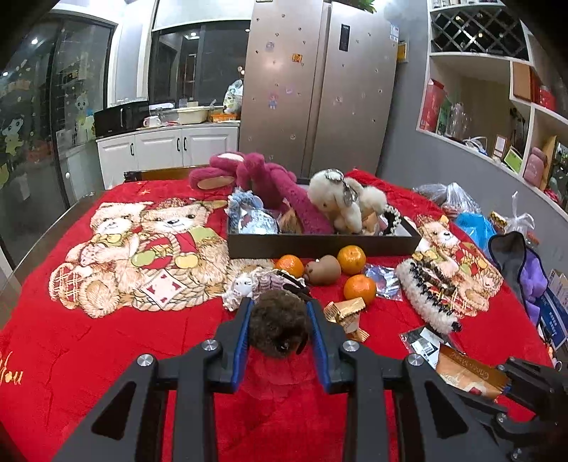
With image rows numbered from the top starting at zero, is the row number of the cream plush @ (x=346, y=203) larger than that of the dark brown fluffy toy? No.
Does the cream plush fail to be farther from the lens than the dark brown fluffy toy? No.
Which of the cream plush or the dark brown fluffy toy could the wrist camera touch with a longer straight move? The cream plush.
